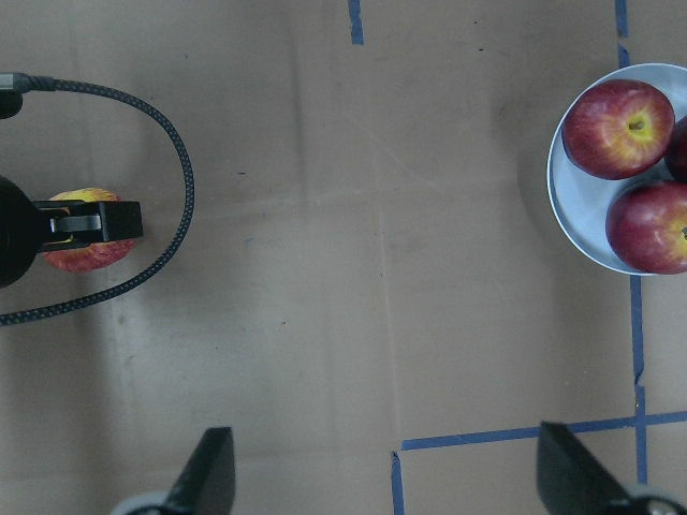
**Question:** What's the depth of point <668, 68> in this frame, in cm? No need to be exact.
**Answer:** Roughly 43 centimeters.

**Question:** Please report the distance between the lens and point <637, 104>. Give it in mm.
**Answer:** The depth is 378 millimeters.

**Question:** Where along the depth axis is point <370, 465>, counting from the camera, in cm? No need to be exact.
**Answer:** Its depth is about 47 centimeters.

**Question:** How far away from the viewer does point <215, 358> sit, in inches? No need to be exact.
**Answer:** 18 inches, roughly.

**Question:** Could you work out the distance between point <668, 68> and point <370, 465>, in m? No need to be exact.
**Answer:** Somewhere around 0.45 meters.

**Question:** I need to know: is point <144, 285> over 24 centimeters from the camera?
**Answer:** Yes

